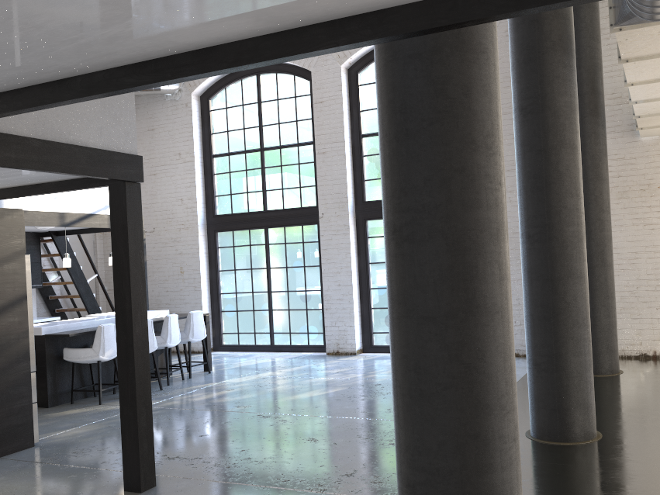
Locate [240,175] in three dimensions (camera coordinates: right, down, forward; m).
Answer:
(-1.62, -1.30, 12.55)

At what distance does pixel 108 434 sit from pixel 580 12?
7.14m

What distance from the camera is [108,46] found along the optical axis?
2235 millimetres

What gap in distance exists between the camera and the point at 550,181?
5.49 m

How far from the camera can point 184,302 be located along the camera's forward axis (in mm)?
12730

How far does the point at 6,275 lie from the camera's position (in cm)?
622

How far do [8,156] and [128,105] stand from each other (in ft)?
3.75

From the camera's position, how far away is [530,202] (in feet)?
18.3

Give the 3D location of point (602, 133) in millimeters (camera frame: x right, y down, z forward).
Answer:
(3312, -1392, 8303)

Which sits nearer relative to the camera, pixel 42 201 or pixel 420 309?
pixel 420 309

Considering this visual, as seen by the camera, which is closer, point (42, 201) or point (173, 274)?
point (42, 201)

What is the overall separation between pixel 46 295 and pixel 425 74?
36.1 ft

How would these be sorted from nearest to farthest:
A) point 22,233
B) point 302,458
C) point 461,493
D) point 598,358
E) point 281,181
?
point 461,493
point 302,458
point 22,233
point 598,358
point 281,181

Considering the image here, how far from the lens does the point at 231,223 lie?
1257cm

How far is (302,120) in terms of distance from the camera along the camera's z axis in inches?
471

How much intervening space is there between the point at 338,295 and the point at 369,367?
5.91ft

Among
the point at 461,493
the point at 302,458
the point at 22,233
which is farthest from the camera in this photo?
the point at 22,233

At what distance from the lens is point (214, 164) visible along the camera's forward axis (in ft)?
42.0

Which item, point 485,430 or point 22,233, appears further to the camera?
point 22,233

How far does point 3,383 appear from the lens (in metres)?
6.12

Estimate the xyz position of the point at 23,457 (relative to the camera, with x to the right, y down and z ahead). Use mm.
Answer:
(-2654, 1819, 6009)

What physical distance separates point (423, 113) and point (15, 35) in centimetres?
146

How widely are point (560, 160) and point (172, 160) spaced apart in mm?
8801
